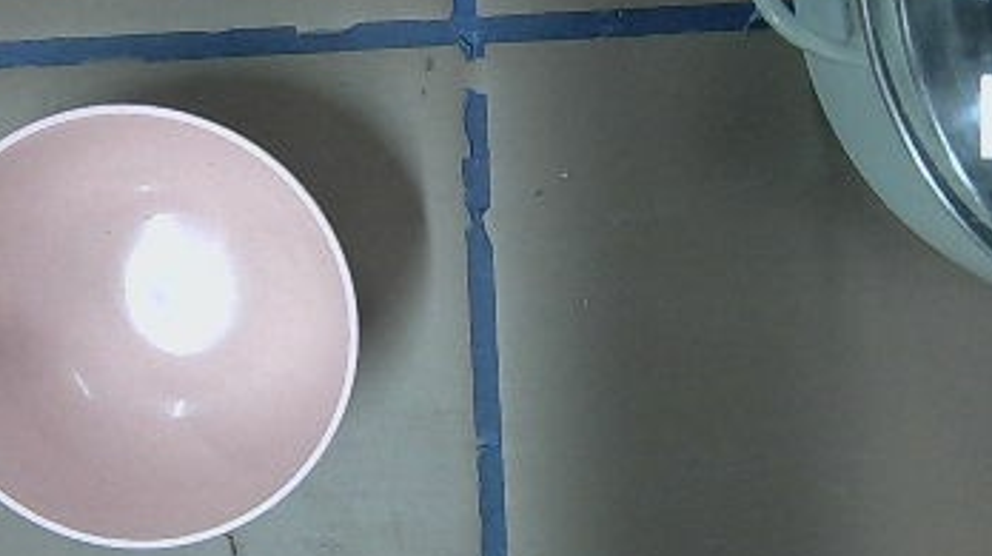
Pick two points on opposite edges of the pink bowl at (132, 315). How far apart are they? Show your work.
Actual size ≈ 14.7 cm
Edges: (133, 106), (133, 546)
Size in pixels = 546 − 106 = 440 px
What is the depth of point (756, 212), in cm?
49.1
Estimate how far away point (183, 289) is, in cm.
49.7
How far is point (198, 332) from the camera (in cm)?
49.9
